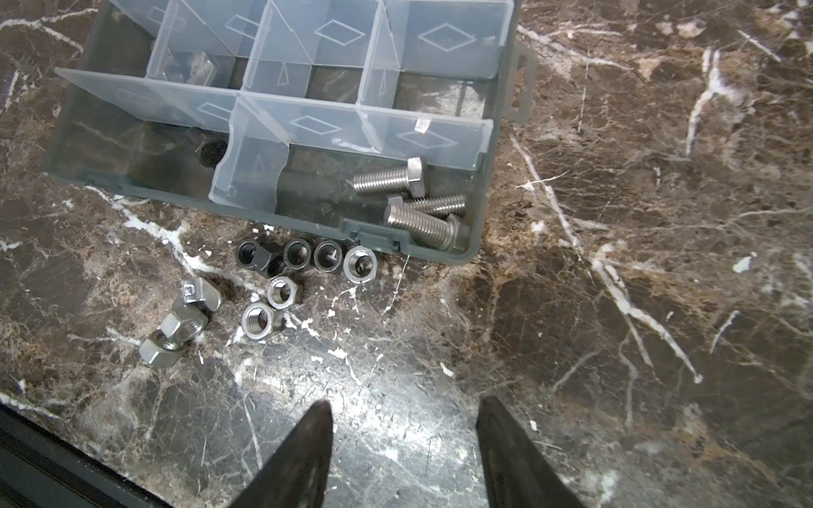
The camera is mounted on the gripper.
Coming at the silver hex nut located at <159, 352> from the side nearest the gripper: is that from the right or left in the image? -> right
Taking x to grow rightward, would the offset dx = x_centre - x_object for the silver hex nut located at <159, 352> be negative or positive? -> positive
